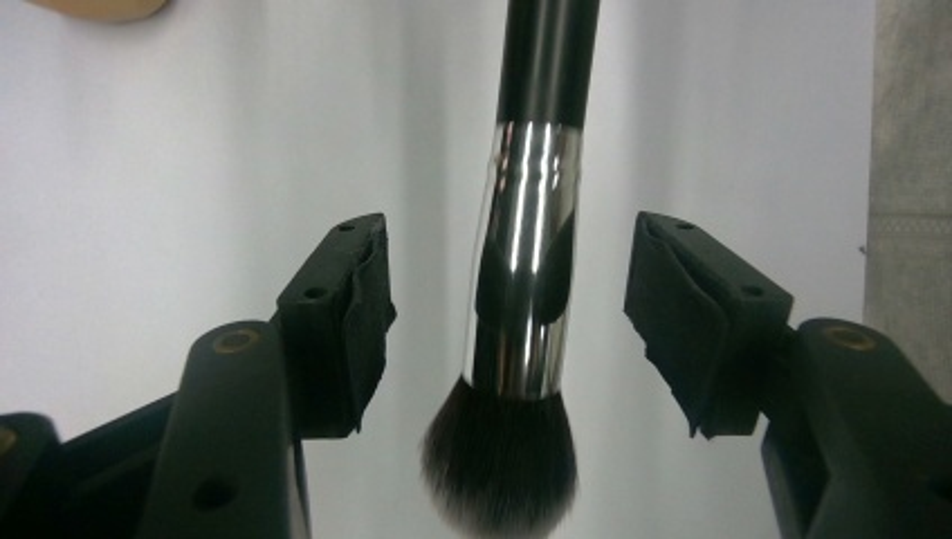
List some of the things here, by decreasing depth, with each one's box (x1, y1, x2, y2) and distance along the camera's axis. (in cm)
1. beige object: [864, 0, 952, 402]; 22.4 cm
2. black makeup brush: [422, 0, 599, 537]; 10.1 cm

